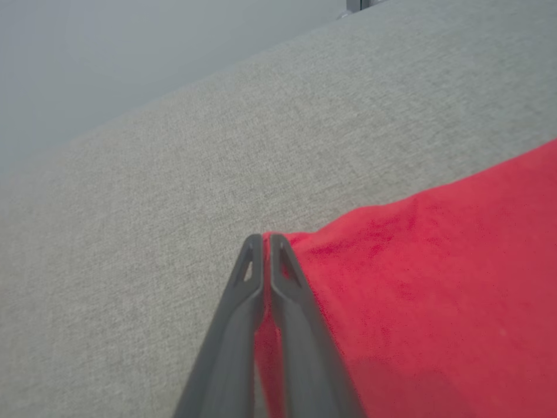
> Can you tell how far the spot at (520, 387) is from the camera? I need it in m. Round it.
0.07 metres.
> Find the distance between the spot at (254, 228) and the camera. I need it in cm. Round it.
Somewhere near 13 centimetres.
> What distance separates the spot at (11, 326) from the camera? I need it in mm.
132 millimetres from the camera.
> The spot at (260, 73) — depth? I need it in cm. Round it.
The camera is 22 centimetres from the spot at (260, 73).
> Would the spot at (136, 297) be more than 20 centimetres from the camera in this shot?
nope
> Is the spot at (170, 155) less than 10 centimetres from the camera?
nope
